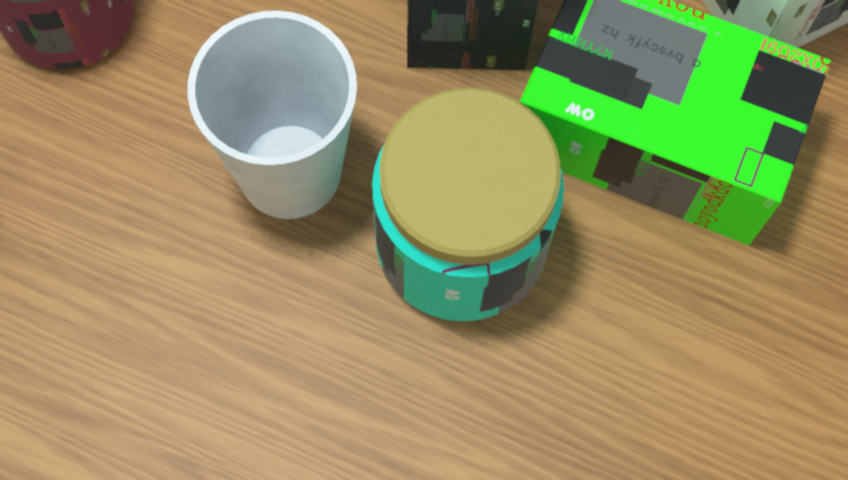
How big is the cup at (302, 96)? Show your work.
True size ~ 7.0 cm
Edges: (217, 154), (352, 62)
Size in pixels = sqrt((352 - 217)**2 + (154 - 62)**2) = 163 px
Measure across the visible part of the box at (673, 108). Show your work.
True size ~ 12.5 cm
Edges: (539, 58), (797, 155)
Size in pixels = sqrt((797 - 539)**2 + (155 - 58)**2) = 276 px
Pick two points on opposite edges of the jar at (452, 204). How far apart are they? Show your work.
True size ~ 8.1 cm
Edges: (374, 204), (562, 204)
Size in pixels = 562 - 374 = 188 px
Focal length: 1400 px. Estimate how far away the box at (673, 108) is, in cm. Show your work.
Depth = focal length * true size / size in pixels = 1400 * 12.5 / 276 = 63.4 cm
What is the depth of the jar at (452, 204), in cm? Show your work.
Depth = focal length * true size / size in pixels = 1400 * 8.1 / 188 = 60.3 cm
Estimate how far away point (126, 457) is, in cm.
64.3
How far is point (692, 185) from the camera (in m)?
0.644
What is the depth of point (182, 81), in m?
0.705
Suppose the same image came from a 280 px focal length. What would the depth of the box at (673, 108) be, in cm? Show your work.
Depth = focal length * true size / size in pixels = 280 * 12.5 / 276 = 12.7 cm
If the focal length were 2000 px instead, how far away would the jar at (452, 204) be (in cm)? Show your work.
Depth = focal length * true size / size in pixels = 2000 * 8.1 / 188 = 86.2 cm
